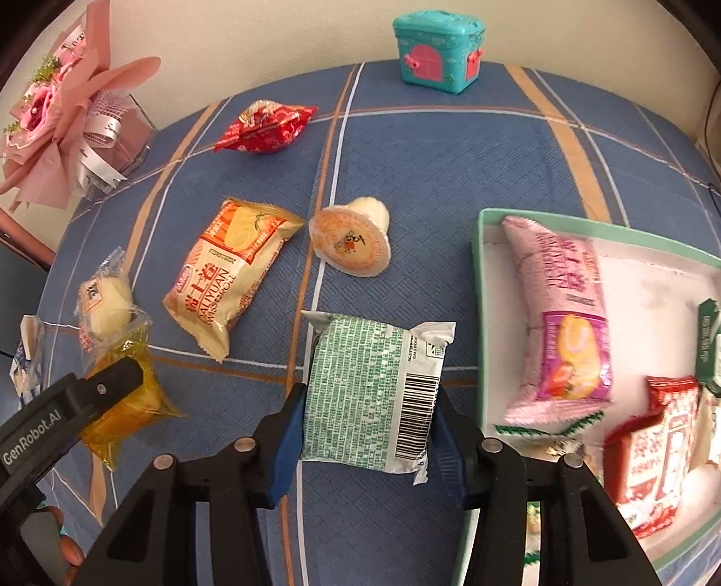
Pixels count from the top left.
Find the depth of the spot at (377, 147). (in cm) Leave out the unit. 20.5
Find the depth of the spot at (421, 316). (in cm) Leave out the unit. 15.1
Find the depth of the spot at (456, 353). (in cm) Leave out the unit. 14.0
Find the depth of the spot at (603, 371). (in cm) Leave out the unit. 9.0
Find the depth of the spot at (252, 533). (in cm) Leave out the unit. 4.0
